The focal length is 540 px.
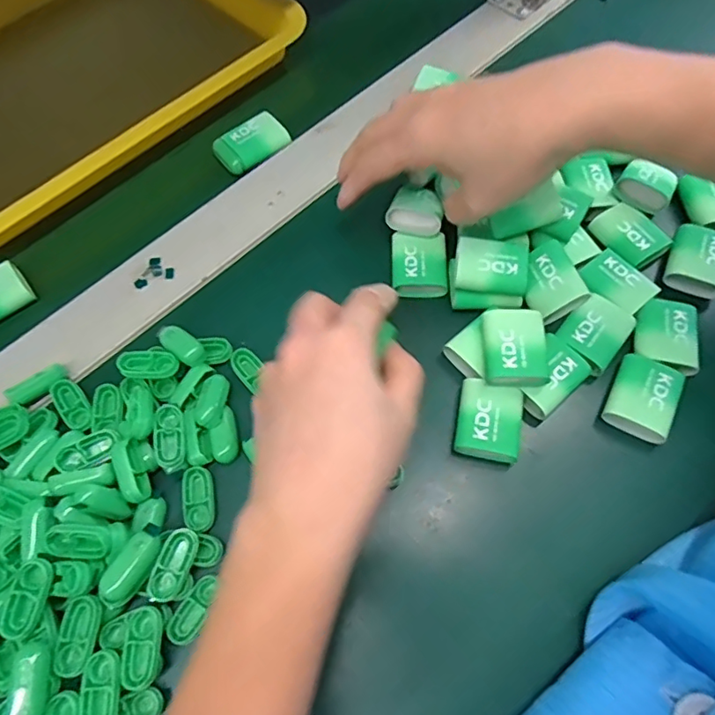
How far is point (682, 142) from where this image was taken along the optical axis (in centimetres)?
23.7

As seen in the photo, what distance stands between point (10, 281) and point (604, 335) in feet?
1.221

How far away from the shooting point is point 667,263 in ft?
1.142

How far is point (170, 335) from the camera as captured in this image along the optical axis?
0.318m

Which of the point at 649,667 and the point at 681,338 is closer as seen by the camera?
the point at 649,667

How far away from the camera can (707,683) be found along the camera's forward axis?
0.218m

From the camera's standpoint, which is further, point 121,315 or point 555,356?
point 121,315

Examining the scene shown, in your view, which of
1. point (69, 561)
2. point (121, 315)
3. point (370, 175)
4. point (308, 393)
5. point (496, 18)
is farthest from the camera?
point (496, 18)

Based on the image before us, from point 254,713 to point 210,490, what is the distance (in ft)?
0.412

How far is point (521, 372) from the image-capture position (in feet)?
0.962

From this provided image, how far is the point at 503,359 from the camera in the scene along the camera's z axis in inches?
11.63

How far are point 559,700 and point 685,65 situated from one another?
282 mm

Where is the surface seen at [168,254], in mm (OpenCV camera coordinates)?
(-128, -70, 364)

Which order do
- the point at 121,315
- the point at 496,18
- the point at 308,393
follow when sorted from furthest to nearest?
the point at 496,18 > the point at 121,315 > the point at 308,393

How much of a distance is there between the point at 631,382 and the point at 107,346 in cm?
31.5

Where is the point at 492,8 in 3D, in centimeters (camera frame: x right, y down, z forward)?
(11.5, -29.7, 45.9)

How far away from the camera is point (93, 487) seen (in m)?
0.272

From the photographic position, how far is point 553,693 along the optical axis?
24.0 centimetres

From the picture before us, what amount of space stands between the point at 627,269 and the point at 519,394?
112mm

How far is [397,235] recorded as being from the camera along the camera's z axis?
1.144 feet

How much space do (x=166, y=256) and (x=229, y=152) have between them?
9.3cm

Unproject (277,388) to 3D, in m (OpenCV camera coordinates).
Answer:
(-0.035, 0.014, 0.236)

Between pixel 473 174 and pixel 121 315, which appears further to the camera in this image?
pixel 121 315
